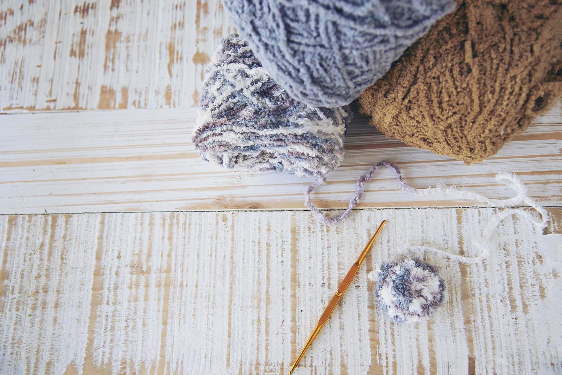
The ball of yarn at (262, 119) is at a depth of 31.5 cm.
